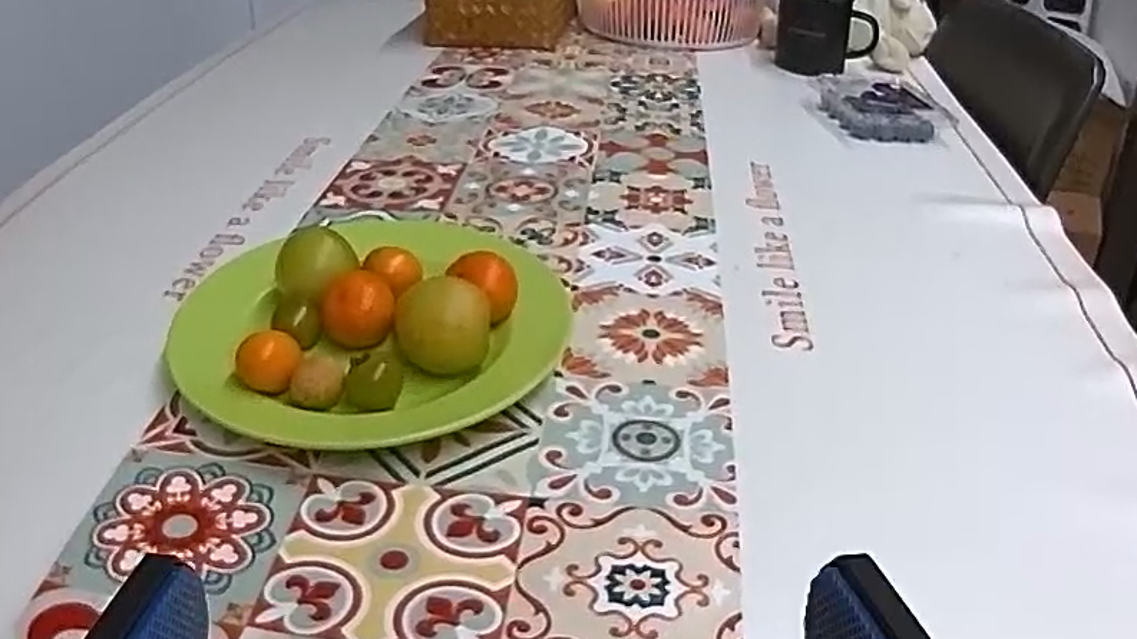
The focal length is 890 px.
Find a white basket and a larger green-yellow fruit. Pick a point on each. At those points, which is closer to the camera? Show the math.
White basket: pixel (711, 5), depth ≈ 97.8 cm
Larger green-yellow fruit: pixel (440, 315), depth ≈ 44.3 cm
Compare the depths: 44.3 < 97.8
Answer: larger green-yellow fruit
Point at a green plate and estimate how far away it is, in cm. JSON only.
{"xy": [234, 303], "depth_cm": 50.8}
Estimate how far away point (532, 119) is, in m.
0.807
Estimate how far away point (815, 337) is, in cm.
49.9
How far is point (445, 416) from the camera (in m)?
0.412
